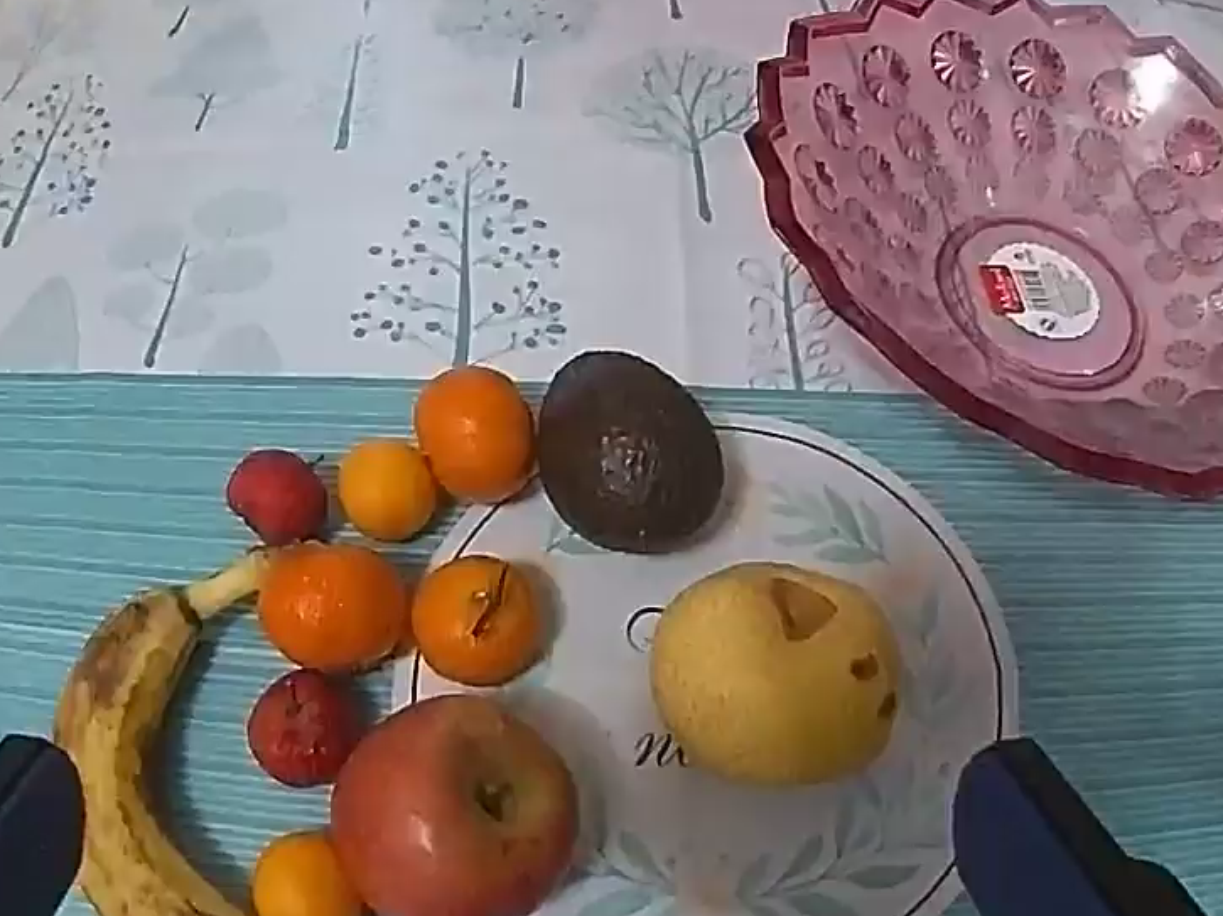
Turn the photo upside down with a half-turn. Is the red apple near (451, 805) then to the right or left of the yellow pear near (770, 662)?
Right
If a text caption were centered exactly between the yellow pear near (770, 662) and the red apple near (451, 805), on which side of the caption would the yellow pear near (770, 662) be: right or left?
Right
